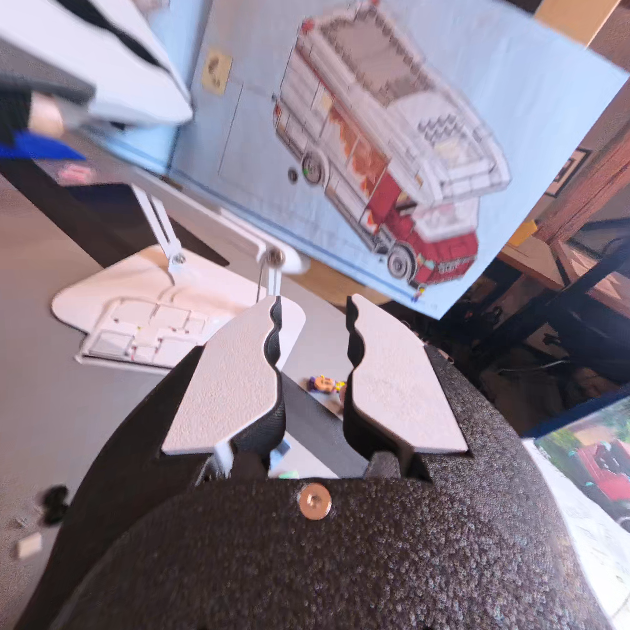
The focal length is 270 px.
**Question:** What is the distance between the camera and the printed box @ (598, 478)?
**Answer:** 9.7 inches

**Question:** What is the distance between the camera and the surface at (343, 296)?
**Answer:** 6.5 inches

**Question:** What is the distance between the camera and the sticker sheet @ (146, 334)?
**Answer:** 10.1 inches

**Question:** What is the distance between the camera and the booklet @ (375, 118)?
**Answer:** 5.1 inches

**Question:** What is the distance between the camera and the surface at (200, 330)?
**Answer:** 10.8 inches

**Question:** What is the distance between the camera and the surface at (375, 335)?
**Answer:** 3.9 inches

